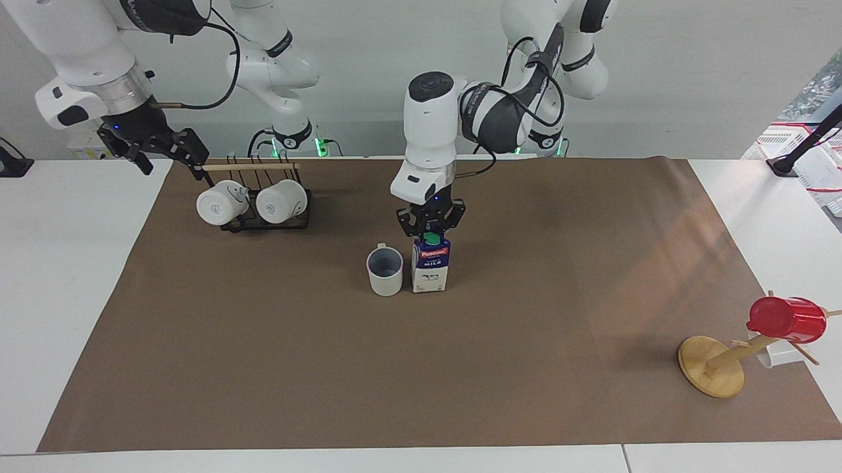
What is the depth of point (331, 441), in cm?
78.7
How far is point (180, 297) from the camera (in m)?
0.957
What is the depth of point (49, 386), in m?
0.832
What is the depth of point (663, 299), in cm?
98.4
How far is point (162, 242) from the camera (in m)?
1.047
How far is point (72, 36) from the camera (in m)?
0.445
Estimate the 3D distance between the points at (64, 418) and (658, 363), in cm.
123.2
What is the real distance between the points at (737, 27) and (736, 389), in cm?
148.6
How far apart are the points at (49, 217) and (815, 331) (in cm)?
168.6
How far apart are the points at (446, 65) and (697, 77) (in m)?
1.109
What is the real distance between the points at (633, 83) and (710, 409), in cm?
143.4
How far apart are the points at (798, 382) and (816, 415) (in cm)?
6.8
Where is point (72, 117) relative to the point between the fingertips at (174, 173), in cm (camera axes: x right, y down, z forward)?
-1.5, -4.2, -18.8
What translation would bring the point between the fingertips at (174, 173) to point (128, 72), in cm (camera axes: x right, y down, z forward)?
5.3, -10.1, -18.4
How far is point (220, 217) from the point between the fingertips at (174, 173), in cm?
26.5
